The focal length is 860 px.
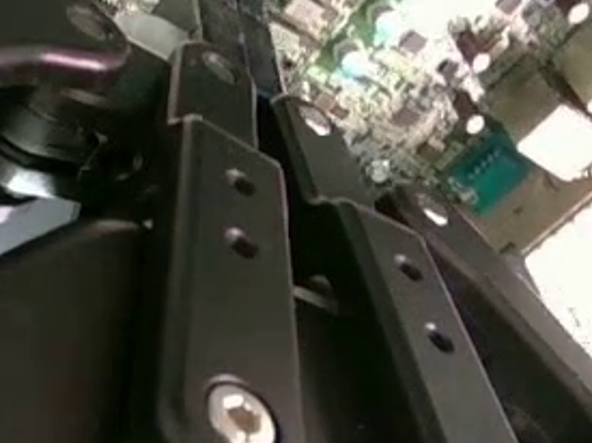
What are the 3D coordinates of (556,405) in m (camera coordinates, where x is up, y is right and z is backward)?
(-0.023, 0.032, -0.113)

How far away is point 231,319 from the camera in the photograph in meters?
0.08

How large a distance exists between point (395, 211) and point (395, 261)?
2.4 centimetres

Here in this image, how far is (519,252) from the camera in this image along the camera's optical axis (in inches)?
10.92

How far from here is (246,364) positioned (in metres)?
0.08

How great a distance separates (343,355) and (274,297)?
1.6 cm

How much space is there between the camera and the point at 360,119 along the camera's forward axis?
0.918ft

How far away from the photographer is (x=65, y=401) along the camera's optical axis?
0.230 feet

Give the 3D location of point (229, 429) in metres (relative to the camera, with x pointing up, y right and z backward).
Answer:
(-0.017, -0.005, -0.069)

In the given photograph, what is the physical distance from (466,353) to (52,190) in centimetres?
5.7

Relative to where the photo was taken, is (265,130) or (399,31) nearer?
(265,130)

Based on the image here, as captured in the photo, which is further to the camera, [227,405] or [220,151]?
[220,151]

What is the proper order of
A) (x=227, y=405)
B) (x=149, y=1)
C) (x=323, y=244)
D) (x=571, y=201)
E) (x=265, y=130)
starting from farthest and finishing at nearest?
(x=571, y=201) → (x=149, y=1) → (x=265, y=130) → (x=323, y=244) → (x=227, y=405)

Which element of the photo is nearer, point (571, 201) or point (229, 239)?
point (229, 239)

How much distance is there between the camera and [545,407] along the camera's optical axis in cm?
11.4

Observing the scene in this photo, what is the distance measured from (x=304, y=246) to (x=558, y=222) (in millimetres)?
173

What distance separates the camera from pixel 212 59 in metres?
0.13

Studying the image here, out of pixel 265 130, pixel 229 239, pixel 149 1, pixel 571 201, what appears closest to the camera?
pixel 229 239

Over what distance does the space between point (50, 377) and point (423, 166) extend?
236mm

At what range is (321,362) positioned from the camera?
0.314 ft

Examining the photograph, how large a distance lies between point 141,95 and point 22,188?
23 millimetres

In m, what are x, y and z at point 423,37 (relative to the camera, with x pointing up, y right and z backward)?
(0.055, 0.037, -0.262)

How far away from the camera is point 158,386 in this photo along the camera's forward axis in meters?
0.07
